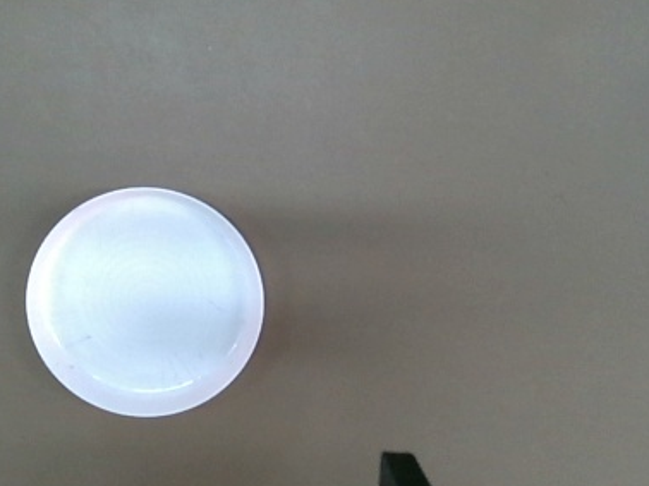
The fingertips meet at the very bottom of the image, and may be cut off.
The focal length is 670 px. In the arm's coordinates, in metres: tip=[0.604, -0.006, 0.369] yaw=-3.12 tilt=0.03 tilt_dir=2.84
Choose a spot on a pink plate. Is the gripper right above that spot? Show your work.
Pink plate: at (143, 299)
Spot straight below the gripper: (202, 244)
Offset right in the image ≈ -0.048 m
Offset up in the image ≈ -0.044 m
Image right, in the arm's axes = (cos(yaw), sin(yaw)) = (cos(-3.12), sin(-3.12)) = (-1.000, -0.022)
Image up, in the arm's axes = (-sin(yaw), cos(yaw)) = (0.022, -1.000)
Move = offset right · image right + offset up · image up = -0.048 · (-1.000, -0.022) + (-0.044) · (0.022, -1.000) = (0.047, 0.045) m
New position = tip + move = (0.604, -0.006) + (0.047, 0.045) = (0.651, 0.039) m
Length of the move = √(0.047² + 0.045²) = 0.065 m
Lined up (within 0.02 m)? 0.065 ≥ 0.02, so no
